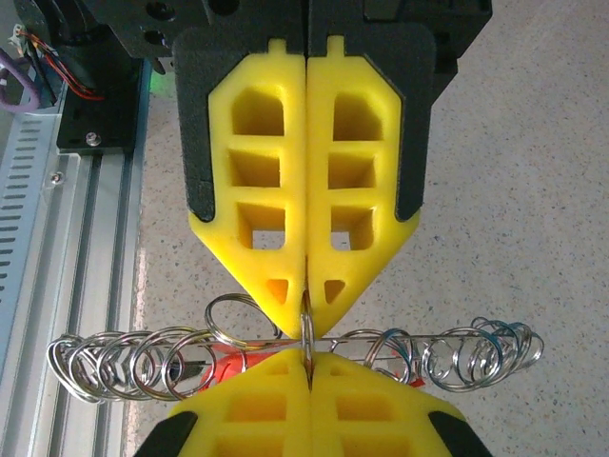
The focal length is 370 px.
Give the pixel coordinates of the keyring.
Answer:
(400, 338)

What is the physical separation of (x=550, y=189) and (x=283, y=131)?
423 mm

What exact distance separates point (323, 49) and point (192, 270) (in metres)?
0.280

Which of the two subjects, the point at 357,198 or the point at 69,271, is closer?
the point at 357,198

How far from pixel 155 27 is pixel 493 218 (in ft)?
1.221

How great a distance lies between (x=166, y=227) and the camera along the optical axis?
340 mm

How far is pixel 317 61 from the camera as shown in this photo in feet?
0.244

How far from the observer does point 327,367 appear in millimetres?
80

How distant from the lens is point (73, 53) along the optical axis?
1.072 feet

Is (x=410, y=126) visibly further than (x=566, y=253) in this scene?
No

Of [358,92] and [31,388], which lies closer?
[358,92]

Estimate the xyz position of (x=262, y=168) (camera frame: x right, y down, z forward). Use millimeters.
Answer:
(-10, -14, 83)

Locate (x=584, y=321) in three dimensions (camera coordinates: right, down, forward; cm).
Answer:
(25.9, 8.3, 34.2)

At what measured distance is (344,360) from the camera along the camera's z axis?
83 millimetres

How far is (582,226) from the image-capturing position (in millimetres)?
389

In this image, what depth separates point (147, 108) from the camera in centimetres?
39.8

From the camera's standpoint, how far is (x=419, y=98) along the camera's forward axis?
0.077 meters

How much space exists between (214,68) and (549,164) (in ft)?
1.508
